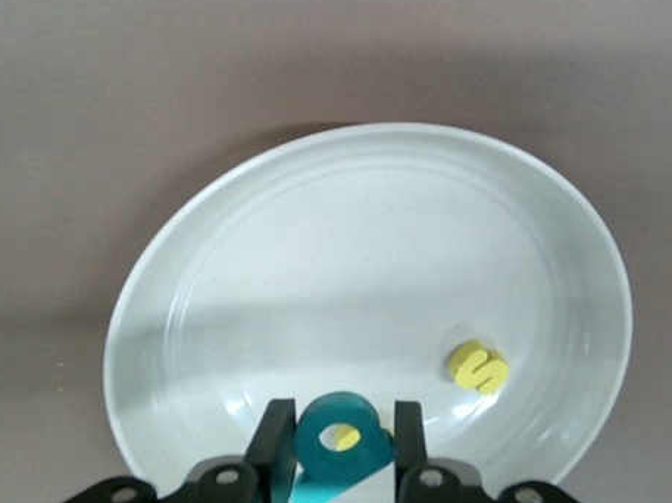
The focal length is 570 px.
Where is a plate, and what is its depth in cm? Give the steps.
Position in the image: (349, 255)
Endpoints: (115, 308), (630, 308)
Apparent size = 630 − 115 = 515 px
True size ≈ 18.7 cm
Depth = focal length × true size ÷ apparent size = 570 × 18.7 ÷ 515 = 20.7 cm
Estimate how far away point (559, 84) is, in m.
0.209
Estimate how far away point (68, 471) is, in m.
0.234
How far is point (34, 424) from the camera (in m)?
0.223
